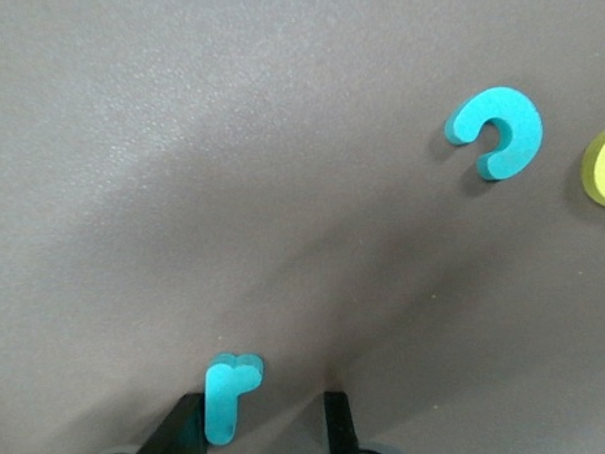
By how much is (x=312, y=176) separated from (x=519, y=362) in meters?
0.086

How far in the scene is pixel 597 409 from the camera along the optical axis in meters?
0.159

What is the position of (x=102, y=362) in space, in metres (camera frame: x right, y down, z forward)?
(-0.059, 0.040, 0.147)

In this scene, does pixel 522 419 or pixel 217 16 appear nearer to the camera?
pixel 217 16

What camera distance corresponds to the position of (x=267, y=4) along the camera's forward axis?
0.137 m

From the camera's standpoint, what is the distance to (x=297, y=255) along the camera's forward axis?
14.7cm

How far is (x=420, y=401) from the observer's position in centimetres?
15.5

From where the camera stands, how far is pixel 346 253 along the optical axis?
0.484 feet

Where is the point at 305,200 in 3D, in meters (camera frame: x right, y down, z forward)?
(0.001, -0.007, 0.145)

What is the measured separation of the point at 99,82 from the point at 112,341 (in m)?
0.074

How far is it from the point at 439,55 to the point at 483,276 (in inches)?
2.58

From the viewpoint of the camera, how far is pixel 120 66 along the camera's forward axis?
0.449 ft

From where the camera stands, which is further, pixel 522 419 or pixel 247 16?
pixel 522 419

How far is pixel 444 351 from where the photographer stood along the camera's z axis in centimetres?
15.4

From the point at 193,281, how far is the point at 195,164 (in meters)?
0.034

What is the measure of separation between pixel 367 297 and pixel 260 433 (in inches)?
2.10

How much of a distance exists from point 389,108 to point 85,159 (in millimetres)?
87

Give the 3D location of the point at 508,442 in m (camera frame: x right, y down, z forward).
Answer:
(0.065, 0.068, 0.159)

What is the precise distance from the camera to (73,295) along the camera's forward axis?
5.68 inches

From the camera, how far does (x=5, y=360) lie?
14.6 centimetres
